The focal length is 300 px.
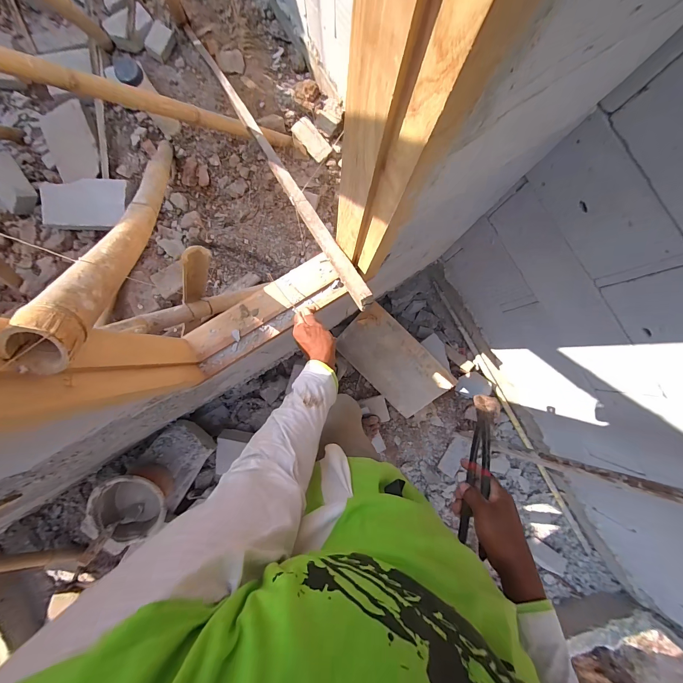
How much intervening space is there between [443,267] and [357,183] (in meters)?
1.109

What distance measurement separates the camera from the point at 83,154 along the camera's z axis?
4.822 feet

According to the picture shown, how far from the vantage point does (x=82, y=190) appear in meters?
1.444

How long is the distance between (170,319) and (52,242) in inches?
47.62

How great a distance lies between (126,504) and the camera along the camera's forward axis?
1199mm

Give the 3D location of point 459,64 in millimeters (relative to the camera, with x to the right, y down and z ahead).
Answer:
(66, -155, 168)

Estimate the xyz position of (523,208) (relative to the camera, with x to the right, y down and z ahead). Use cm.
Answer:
(48.7, -35.7, 80.8)

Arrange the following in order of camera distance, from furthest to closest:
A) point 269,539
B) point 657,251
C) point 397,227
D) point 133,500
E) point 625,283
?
point 133,500 > point 625,283 > point 657,251 > point 397,227 > point 269,539

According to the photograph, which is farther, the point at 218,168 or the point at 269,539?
the point at 218,168

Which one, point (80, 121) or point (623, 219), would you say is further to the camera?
point (80, 121)

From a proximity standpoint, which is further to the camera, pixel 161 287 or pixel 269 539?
pixel 161 287

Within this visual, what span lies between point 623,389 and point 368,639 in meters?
1.006

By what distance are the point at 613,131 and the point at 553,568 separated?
6.172 feet

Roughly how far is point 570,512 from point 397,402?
101.3 centimetres

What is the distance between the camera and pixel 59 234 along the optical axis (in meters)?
1.459

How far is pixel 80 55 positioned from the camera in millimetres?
1464

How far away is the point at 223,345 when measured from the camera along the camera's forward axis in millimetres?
658

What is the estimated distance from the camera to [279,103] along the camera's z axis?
1.545 meters

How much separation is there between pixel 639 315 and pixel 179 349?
3.261ft

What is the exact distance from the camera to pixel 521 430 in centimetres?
147.2

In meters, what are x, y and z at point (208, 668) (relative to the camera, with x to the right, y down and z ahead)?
(-0.057, 0.140, 0.130)

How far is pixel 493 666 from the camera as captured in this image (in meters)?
0.186

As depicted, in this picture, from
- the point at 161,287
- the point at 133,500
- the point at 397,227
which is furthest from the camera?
the point at 161,287
